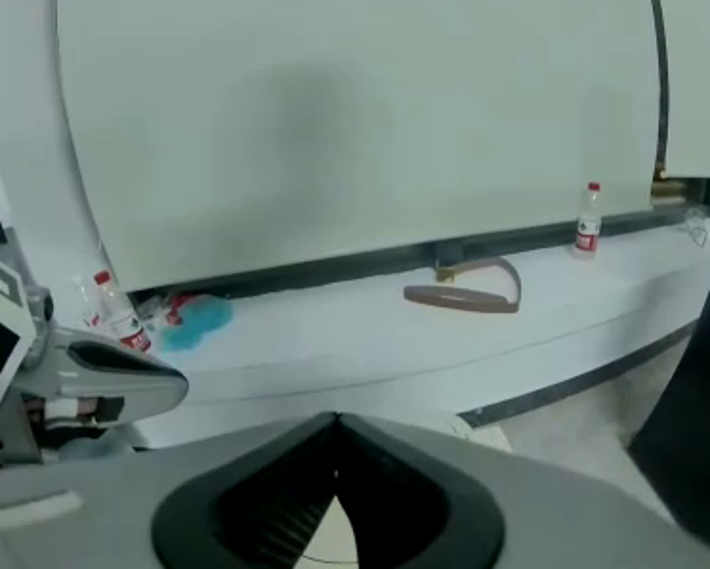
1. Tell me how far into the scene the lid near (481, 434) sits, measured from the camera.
Estimated at 35.2 cm.
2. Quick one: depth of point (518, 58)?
51.7 cm from the camera.
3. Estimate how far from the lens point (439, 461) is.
Roughly 7.3 cm.
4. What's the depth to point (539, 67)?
It's about 52.9 cm away.
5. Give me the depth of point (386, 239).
It's 67.8 cm away.
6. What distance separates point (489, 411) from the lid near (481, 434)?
My estimate is 45.0 cm.
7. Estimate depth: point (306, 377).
Depth: 57.0 cm.
